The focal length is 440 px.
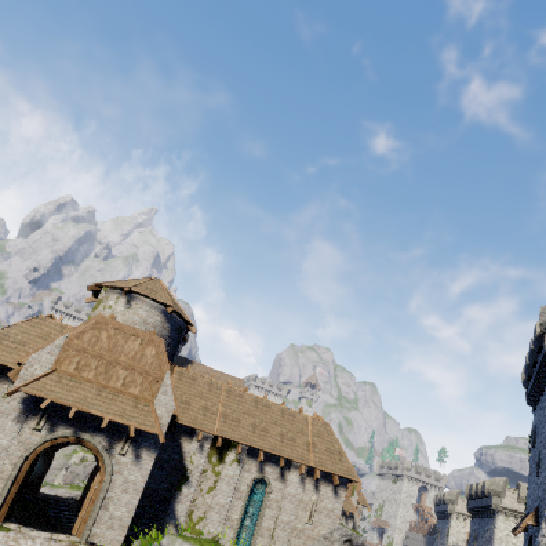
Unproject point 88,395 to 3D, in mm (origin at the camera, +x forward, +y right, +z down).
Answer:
(19130, -7851, 5401)

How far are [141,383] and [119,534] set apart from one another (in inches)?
252

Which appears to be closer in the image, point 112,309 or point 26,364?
point 26,364

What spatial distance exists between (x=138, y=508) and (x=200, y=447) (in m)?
4.06

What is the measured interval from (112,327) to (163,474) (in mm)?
8015

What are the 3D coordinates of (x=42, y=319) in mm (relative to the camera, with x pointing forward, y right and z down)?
(24071, -11951, 2669)

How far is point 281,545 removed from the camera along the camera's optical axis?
2230 cm

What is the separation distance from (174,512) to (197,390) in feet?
21.3

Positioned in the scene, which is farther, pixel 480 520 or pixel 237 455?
pixel 480 520

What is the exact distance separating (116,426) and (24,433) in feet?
11.3

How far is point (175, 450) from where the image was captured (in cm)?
2252

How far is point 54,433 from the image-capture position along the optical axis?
1824cm

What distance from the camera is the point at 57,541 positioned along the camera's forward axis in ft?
55.5

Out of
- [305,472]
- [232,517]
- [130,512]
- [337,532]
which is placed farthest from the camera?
[305,472]

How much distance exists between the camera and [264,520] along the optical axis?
22675 millimetres

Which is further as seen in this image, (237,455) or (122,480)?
(237,455)

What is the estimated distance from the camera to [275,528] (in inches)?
887

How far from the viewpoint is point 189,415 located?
76.2 feet

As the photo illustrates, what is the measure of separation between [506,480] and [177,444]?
38753 millimetres

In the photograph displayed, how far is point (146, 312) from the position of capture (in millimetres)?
25001

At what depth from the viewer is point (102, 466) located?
61.0 ft

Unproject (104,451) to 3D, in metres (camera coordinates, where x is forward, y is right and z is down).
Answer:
(18.56, -7.17, 7.74)

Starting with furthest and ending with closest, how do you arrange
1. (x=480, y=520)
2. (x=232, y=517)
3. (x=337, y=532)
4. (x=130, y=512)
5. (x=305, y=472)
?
1. (x=480, y=520)
2. (x=305, y=472)
3. (x=232, y=517)
4. (x=337, y=532)
5. (x=130, y=512)
